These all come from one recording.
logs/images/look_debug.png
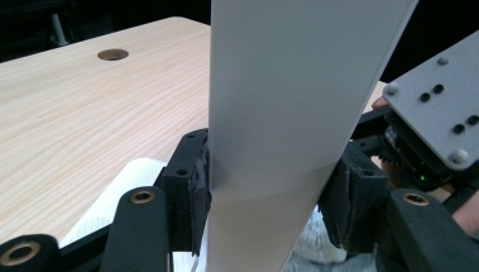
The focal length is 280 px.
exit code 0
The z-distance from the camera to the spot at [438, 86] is 13.3 cm.
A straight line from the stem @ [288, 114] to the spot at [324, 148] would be 1.5 cm long.
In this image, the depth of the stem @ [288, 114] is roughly 7.1 cm.
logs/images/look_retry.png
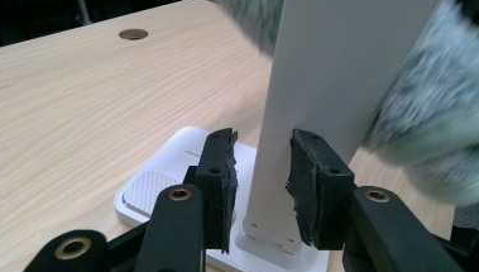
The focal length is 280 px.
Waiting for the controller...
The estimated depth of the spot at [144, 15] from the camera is 55.0 cm.
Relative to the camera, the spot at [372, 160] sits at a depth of 30.2 cm.
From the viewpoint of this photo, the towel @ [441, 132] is 10.6 cm away.
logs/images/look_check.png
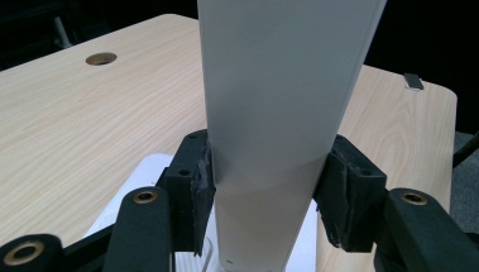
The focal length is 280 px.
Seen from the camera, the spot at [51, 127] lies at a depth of 32.1 cm.
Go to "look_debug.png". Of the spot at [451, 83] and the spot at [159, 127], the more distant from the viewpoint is the spot at [159, 127].
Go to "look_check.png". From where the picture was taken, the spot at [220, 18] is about 6.3 cm away.
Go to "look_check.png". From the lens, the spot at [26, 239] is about 5.6 cm away.
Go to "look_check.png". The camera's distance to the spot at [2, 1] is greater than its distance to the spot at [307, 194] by 117.7 cm.
